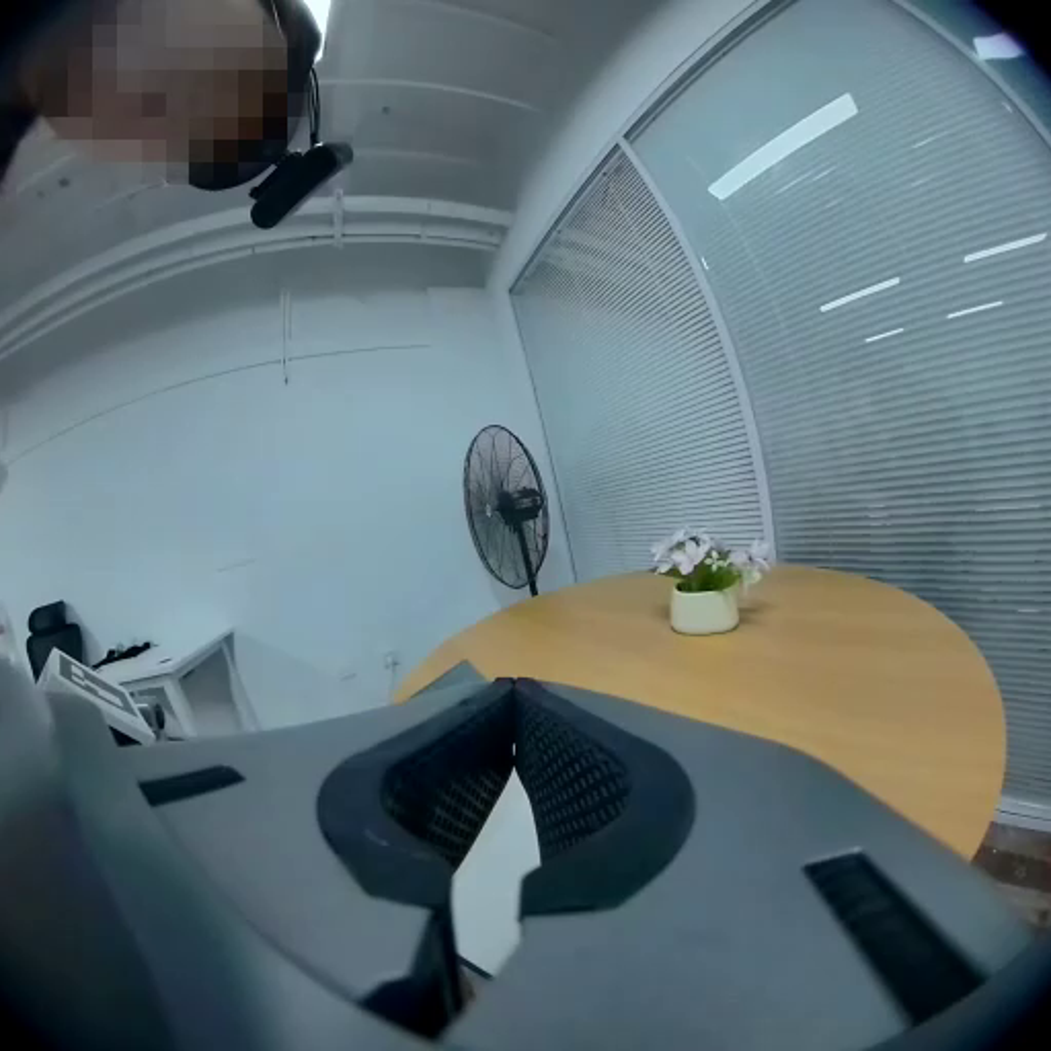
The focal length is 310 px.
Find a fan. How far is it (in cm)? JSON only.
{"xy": [505, 510], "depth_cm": 145.4}
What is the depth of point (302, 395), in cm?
142.0
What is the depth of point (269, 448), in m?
1.345
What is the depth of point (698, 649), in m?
0.440
